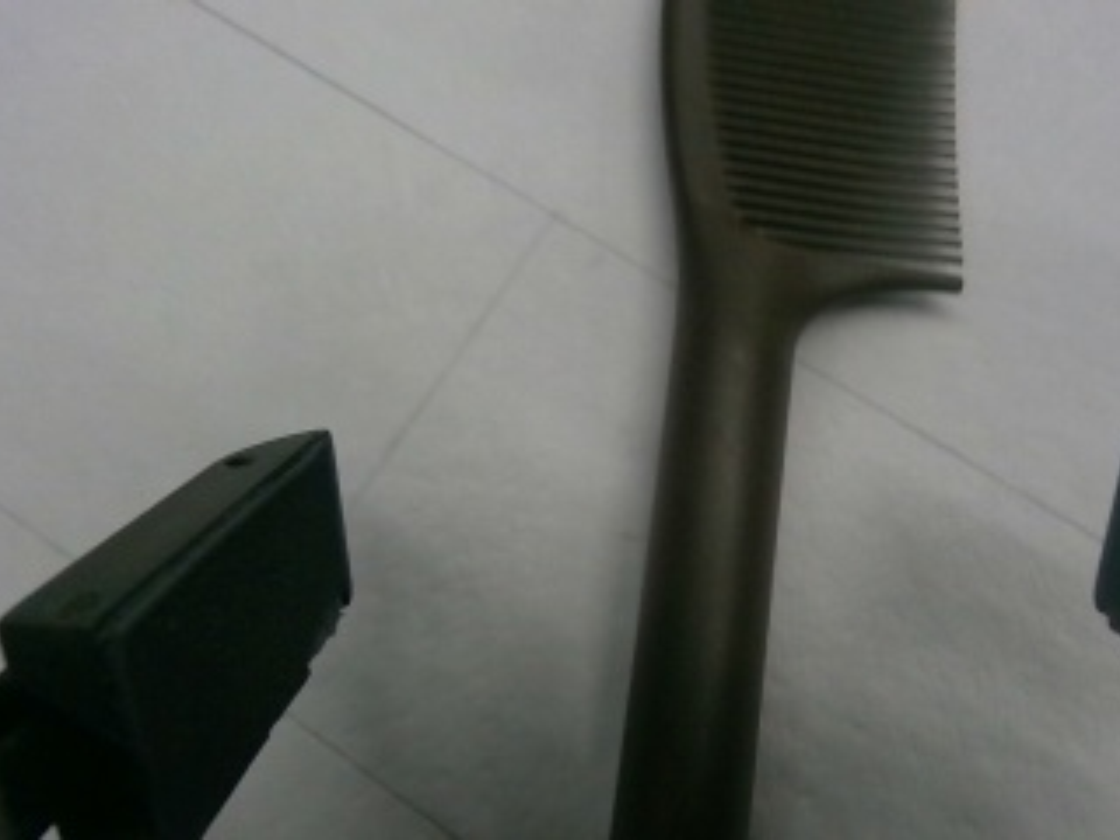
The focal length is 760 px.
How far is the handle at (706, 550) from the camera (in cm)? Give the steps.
Real span ≈ 1.7 cm
Edges: (651, 543), (770, 558)
Span in the image = √((770 − 651)² + (558 − 543)²) = 120 px
Distance = focal length × real span ÷ span in the image = 760 × 1.7 ÷ 120 = 10.8 cm
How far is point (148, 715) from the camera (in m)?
0.058
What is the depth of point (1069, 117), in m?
0.133
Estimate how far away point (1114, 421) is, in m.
0.124
